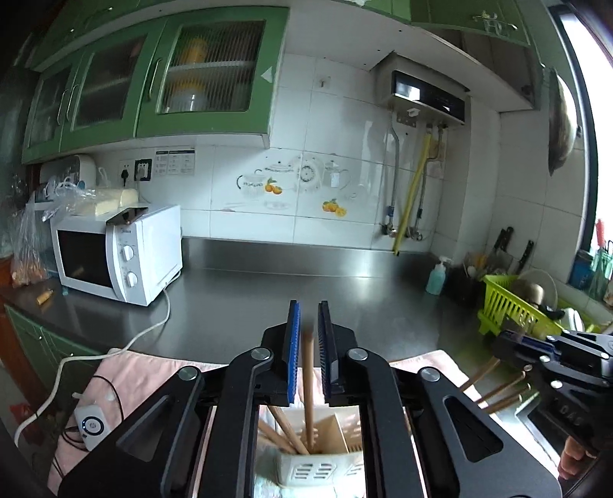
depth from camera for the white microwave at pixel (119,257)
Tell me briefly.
The camera sees the white microwave at pixel (119,257) at a depth of 18.7 in.

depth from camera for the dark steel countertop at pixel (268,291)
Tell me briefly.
The camera sees the dark steel countertop at pixel (268,291) at a depth of 30.6 in.

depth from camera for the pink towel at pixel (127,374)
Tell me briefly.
The camera sees the pink towel at pixel (127,374) at a depth of 11.9 in.

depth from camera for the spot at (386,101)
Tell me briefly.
The camera sees the spot at (386,101) at a depth of 28.1 in.

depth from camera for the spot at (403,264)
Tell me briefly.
The camera sees the spot at (403,264) at a depth of 40.2 in.

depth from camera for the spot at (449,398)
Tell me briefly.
The camera sees the spot at (449,398) at a depth of 2.0 in.

